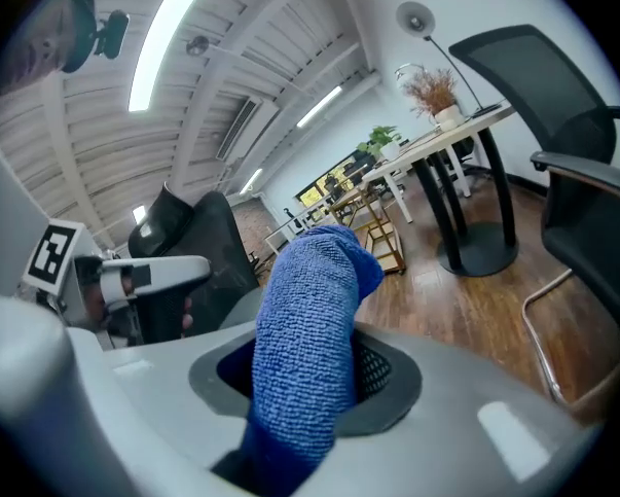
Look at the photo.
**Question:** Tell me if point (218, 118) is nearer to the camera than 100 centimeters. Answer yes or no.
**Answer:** No.

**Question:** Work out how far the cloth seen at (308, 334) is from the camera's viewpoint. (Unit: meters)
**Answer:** I'd say 0.055 meters.

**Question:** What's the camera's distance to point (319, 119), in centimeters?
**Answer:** It's roughly 338.5 centimeters from the lens.

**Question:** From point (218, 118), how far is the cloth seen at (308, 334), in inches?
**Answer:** Somewhere around 134.5 inches.

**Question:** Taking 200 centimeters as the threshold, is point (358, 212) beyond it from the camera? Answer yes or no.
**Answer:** No.

